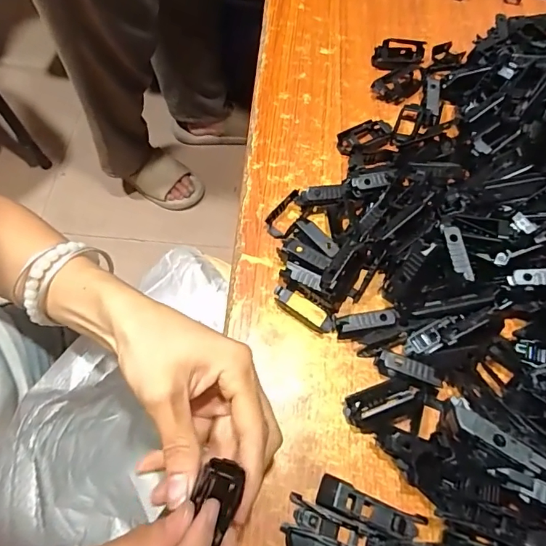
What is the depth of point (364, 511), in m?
0.28
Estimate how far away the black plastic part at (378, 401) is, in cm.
32.0
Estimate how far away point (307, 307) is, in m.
0.35
